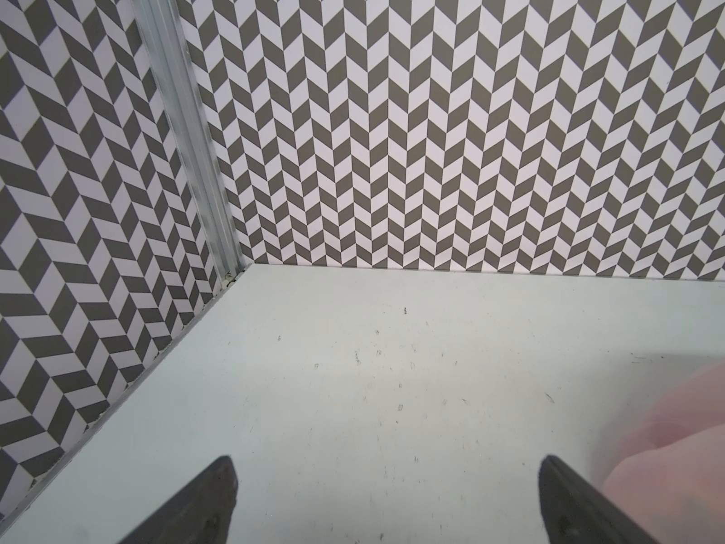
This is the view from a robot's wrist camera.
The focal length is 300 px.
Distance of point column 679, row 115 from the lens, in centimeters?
35.9 cm
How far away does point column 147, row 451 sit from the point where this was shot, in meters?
0.231 m
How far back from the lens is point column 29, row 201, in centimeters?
27.0 cm
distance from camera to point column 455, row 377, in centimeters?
27.3 cm
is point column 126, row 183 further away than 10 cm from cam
yes
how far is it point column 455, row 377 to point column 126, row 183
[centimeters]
39.7 cm
